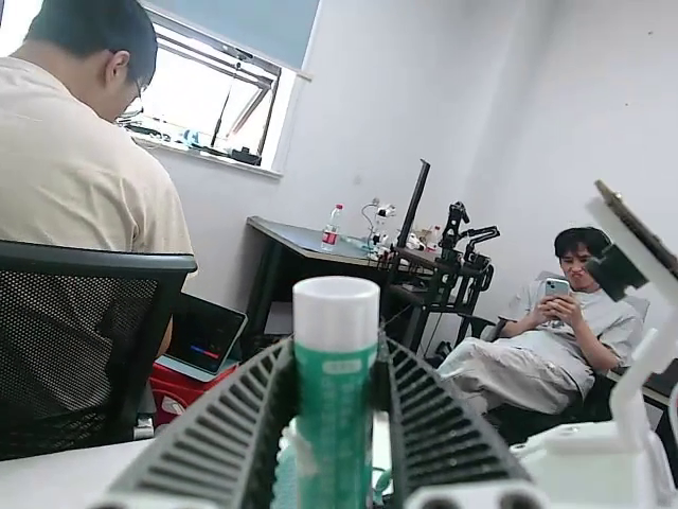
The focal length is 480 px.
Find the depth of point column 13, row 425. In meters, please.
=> Approx. 0.572 meters.
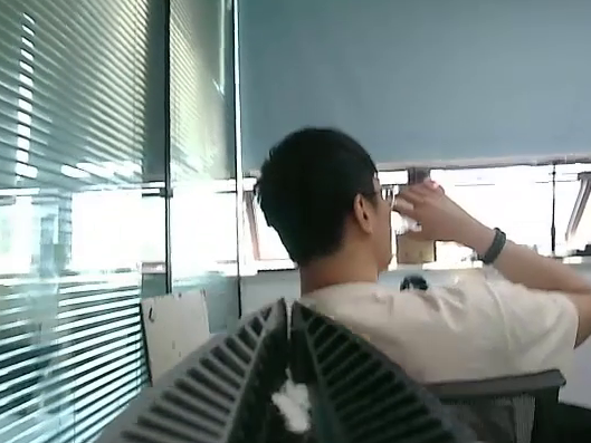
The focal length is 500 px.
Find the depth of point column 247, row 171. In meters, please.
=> Approx. 2.287 meters.
